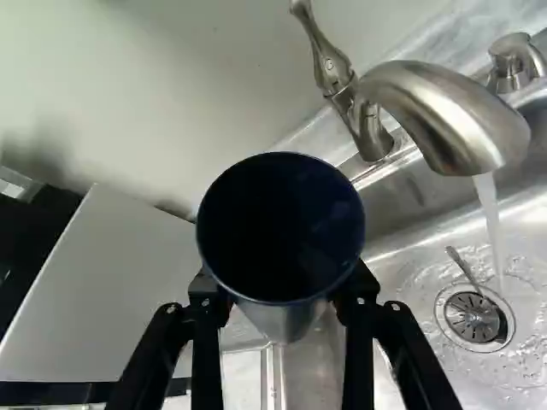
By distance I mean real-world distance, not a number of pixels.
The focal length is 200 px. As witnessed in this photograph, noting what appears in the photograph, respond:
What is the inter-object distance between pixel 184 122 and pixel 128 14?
168 mm

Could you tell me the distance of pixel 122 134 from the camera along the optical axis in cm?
42.3

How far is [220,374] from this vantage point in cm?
8.9

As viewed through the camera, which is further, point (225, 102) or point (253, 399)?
point (225, 102)

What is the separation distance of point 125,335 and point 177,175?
13.87 inches

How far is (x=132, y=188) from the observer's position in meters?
0.542

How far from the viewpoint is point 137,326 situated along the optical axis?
37.6cm

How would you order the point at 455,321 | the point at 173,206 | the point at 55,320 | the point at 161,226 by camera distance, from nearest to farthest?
the point at 55,320, the point at 455,321, the point at 161,226, the point at 173,206

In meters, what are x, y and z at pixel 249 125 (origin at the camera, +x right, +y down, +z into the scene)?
(-0.066, -0.187, 0.429)

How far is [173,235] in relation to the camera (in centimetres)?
51.1

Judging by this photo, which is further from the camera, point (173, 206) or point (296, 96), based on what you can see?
point (173, 206)

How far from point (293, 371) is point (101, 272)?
1.261ft

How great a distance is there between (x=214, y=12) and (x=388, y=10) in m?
0.259

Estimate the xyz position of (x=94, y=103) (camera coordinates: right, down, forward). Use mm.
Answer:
(-346, -205, 371)

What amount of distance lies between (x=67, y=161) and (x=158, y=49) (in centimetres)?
35.9

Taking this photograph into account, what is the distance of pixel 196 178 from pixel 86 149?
230 mm

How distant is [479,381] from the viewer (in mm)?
321

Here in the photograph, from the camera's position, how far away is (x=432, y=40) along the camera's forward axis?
30.9 cm

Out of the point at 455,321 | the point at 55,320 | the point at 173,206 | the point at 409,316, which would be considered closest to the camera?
the point at 409,316

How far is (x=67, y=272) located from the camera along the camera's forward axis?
0.334m

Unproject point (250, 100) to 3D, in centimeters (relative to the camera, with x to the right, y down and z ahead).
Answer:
(-5.8, -21.8, 39.0)

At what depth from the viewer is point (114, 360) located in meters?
0.331

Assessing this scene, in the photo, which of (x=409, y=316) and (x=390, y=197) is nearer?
(x=409, y=316)
